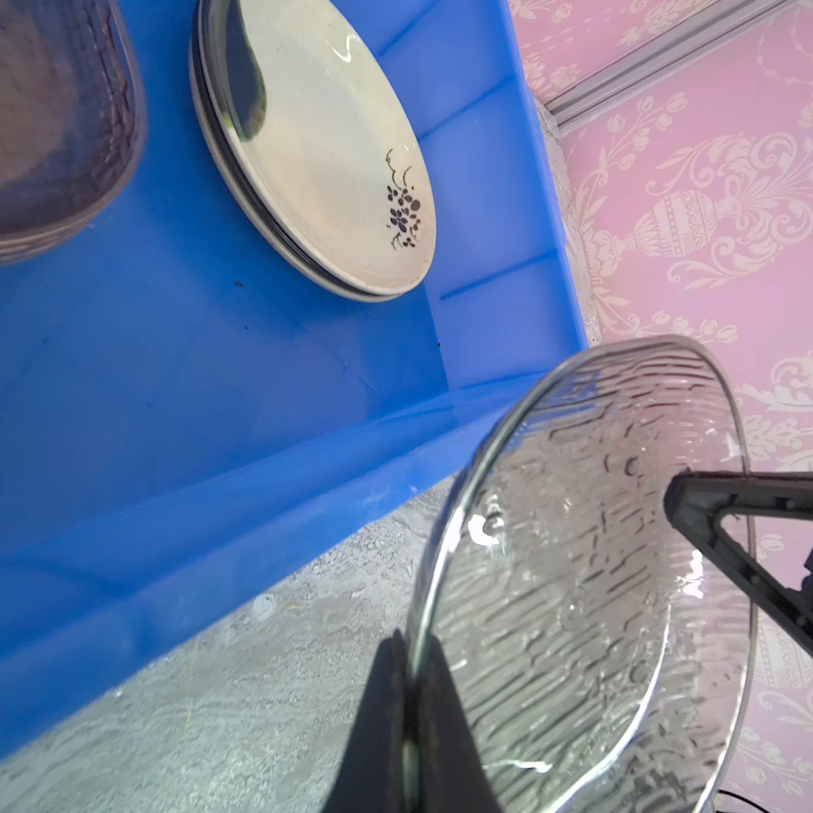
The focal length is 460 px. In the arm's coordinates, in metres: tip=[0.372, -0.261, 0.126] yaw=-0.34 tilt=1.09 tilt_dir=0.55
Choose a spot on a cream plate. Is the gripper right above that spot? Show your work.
Cream plate: pixel (302, 94)
Spot straight below the gripper: (167, 617)
Error right in the image ≈ 0.022 m
Error up in the image ≈ 0.224 m
Image right, in the arm's axes = (cos(yaw), sin(yaw)) = (cos(-0.34), sin(-0.34)) = (0.943, -0.333)
Image up, in the arm's axes = (-sin(yaw), cos(yaw)) = (0.333, 0.943)
Move = error right · image right + error up · image up = 0.022 · (0.943, -0.333) + 0.224 · (0.333, 0.943) = (0.095, 0.204) m
New position = tip + move = (0.372, -0.261) + (0.095, 0.204) = (0.467, -0.057) m
Distance to move = √(0.095² + 0.204²) = 0.225 m
Lined up (within 0.02 m)? 0.225 ≥ 0.02, so no
